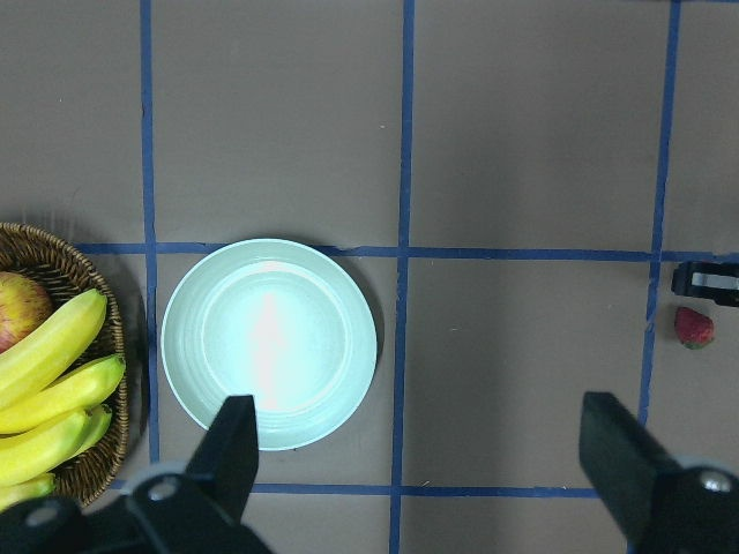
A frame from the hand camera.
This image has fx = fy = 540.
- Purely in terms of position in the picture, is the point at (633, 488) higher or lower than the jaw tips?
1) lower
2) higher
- 1
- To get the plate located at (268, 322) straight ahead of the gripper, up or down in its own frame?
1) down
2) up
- 1
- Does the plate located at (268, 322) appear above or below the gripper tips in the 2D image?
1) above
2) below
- 1
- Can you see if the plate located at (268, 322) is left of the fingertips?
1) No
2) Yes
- 2
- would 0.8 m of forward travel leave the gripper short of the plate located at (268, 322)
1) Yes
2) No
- 2
